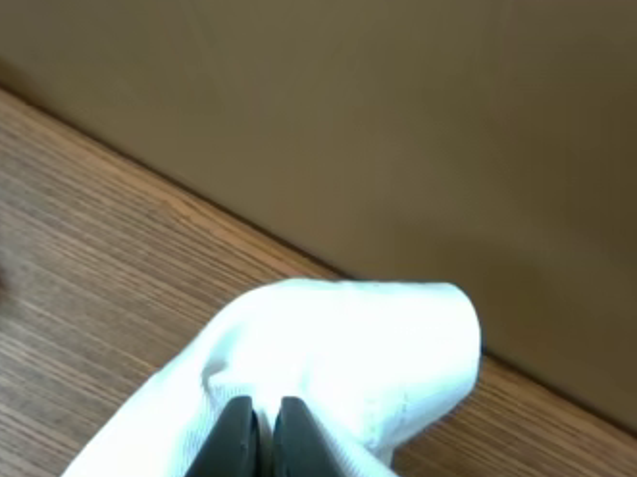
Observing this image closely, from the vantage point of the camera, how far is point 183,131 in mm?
226

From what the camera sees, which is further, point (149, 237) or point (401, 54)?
point (149, 237)

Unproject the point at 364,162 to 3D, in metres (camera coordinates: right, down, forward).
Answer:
(0.014, -0.023, 0.192)

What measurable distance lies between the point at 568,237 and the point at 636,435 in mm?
138

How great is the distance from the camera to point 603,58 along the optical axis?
12.5 cm

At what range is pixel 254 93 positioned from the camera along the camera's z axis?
18.6 centimetres

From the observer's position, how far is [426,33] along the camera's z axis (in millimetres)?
139

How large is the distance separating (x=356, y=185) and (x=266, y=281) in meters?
0.077

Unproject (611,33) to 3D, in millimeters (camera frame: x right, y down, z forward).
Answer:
(55, -39, 120)

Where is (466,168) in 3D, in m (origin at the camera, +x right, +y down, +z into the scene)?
(0.040, -0.019, 0.173)

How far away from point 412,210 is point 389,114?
0.145 ft

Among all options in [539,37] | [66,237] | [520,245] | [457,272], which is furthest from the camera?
[66,237]

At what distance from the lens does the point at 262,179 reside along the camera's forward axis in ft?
0.750

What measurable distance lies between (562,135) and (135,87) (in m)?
0.141

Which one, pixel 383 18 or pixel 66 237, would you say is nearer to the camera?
pixel 383 18

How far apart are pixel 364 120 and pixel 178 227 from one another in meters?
0.119

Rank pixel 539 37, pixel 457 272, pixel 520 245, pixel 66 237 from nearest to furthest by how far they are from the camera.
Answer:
pixel 539 37 → pixel 520 245 → pixel 457 272 → pixel 66 237

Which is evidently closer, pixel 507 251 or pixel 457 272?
pixel 507 251

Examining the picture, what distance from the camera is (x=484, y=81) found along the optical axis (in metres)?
0.143

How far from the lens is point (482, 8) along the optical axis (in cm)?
12.7

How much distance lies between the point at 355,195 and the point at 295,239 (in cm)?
5.9

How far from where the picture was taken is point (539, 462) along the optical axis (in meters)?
0.260

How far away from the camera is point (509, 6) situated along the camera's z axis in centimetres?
12.4
